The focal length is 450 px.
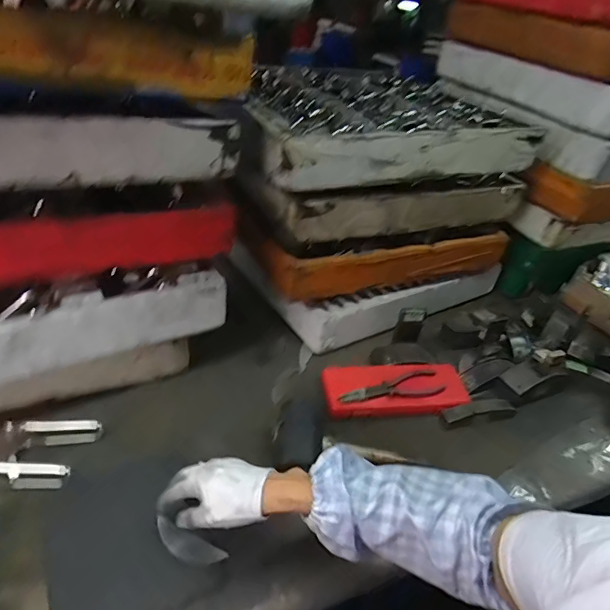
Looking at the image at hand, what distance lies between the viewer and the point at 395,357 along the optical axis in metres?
0.874

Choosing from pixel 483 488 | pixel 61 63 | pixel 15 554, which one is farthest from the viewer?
pixel 15 554

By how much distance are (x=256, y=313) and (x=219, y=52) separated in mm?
555

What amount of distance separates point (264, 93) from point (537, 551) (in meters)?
0.847

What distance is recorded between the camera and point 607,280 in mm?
1209

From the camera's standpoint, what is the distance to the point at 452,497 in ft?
1.471

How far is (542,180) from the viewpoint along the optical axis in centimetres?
102.4

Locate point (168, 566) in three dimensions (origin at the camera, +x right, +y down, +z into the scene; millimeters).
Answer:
(-164, 314, 543)

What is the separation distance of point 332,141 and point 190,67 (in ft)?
0.745

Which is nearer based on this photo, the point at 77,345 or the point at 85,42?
the point at 85,42

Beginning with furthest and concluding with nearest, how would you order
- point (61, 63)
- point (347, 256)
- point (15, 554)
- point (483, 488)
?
1. point (347, 256)
2. point (15, 554)
3. point (61, 63)
4. point (483, 488)

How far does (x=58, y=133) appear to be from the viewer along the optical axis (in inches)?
20.95

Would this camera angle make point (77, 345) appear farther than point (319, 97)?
No

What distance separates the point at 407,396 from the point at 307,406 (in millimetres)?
187

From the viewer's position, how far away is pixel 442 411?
78.4cm

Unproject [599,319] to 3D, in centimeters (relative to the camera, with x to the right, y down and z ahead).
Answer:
(71.2, 3.4, 109.2)

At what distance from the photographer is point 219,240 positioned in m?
0.708

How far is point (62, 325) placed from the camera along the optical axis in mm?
610

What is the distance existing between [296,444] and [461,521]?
0.275 meters

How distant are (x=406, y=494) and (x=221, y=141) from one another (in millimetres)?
517

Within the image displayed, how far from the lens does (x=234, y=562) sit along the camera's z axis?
1.818 feet

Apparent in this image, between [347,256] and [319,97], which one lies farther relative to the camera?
[319,97]

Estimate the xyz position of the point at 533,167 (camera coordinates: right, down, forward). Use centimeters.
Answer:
(47.7, -28.6, 94.1)
